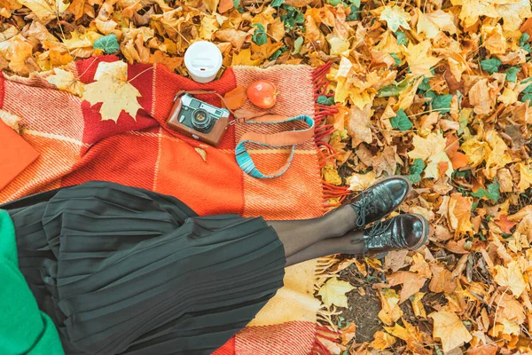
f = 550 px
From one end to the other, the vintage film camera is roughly 13 cm.
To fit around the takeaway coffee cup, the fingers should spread 9 cm.
